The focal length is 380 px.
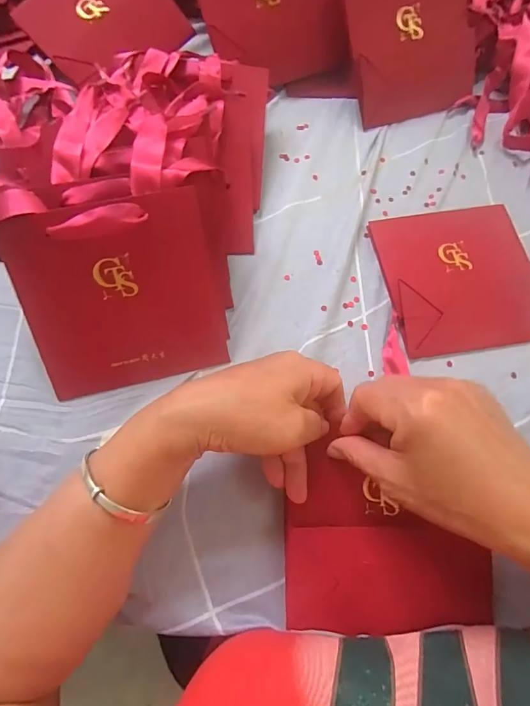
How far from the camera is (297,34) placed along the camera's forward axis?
1.352 ft

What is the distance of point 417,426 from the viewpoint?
0.645 feet

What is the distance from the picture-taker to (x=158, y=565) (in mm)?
266

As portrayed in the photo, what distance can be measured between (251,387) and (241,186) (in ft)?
0.713

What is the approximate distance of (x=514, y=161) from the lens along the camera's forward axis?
413 mm

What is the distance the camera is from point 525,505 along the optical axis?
0.186 m

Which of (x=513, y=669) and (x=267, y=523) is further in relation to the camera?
(x=267, y=523)

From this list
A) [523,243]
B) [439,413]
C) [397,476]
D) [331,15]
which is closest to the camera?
[439,413]

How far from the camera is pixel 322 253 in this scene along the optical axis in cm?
35.5

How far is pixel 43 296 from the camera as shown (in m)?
0.262

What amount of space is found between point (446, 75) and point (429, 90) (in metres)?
0.024

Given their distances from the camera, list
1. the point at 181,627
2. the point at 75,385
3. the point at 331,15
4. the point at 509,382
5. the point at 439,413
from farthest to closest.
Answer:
1. the point at 331,15
2. the point at 509,382
3. the point at 75,385
4. the point at 181,627
5. the point at 439,413

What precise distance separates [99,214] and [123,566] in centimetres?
22.2

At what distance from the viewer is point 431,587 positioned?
257 mm

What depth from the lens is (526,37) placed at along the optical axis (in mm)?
420

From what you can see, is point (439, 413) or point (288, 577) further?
point (288, 577)

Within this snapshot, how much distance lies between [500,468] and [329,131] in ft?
1.228

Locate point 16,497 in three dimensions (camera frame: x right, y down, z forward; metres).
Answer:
(-0.181, 0.105, 0.273)

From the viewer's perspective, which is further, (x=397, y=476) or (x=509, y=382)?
(x=509, y=382)

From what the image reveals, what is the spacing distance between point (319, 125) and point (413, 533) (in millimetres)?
406

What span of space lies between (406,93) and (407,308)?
270 mm

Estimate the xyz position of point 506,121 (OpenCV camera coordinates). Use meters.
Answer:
(0.264, -0.254, 0.413)

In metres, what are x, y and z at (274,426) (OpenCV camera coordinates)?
(0.005, 0.041, 0.211)
